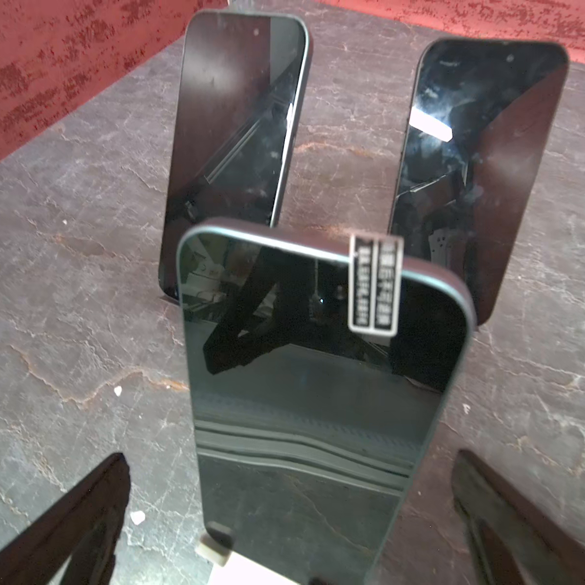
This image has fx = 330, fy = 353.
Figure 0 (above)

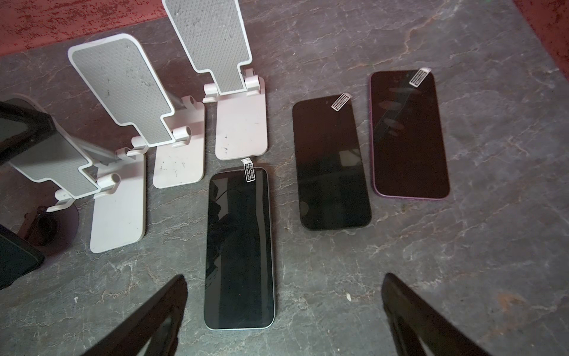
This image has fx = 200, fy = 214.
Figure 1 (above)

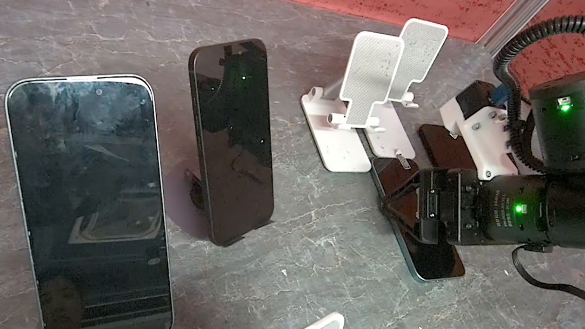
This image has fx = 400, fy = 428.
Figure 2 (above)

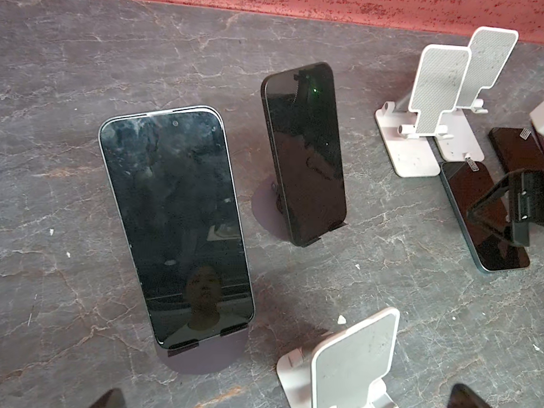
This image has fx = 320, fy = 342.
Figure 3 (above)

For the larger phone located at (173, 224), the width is 6.9 cm.
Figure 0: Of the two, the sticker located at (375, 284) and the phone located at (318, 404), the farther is the phone.
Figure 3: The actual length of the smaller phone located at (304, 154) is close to 14.9 cm.
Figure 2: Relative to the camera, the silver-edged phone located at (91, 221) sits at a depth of 21.3 cm.
